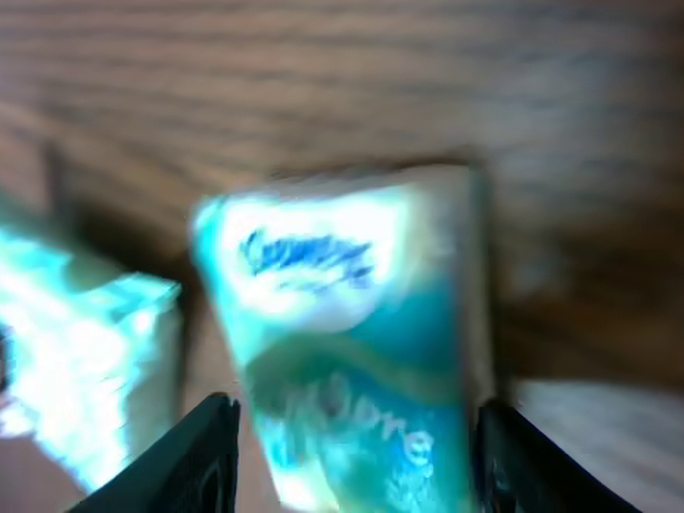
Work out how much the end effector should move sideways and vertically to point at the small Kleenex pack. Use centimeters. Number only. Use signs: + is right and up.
-0.5, 3.4
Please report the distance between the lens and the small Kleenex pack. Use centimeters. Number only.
8.4
